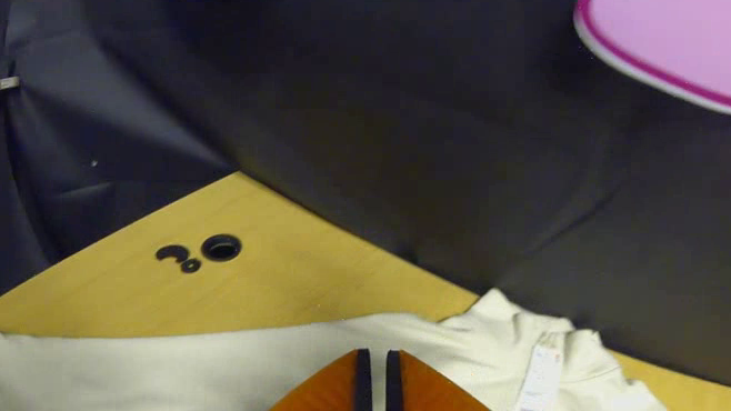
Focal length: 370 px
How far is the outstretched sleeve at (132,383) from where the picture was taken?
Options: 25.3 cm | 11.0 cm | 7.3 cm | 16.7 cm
25.3 cm

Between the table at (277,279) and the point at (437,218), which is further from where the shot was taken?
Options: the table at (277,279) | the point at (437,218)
the table at (277,279)

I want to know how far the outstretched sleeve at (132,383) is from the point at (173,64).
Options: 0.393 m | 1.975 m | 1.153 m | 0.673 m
0.393 m

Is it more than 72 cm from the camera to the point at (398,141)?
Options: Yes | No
No

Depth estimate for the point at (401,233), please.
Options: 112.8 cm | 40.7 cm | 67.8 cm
40.7 cm

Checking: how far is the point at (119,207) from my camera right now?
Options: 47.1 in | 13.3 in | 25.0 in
25.0 in

